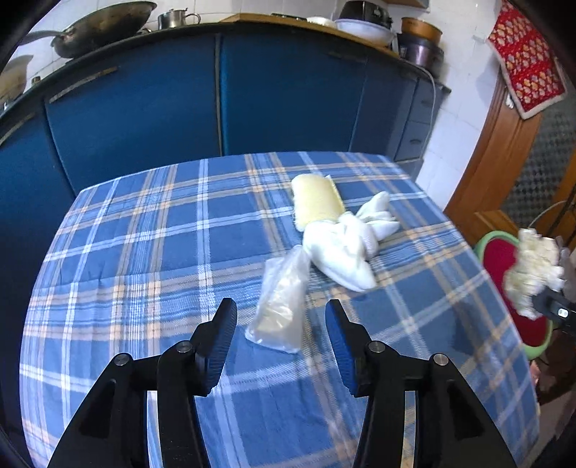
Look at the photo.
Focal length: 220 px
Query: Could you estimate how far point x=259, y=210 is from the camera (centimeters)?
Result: 23.3
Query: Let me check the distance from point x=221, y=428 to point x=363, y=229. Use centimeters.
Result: 17.6
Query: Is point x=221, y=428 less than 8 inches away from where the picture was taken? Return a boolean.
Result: true
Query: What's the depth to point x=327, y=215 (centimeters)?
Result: 20.2
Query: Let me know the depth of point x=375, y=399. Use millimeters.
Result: 51
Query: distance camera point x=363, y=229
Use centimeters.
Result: 16.6
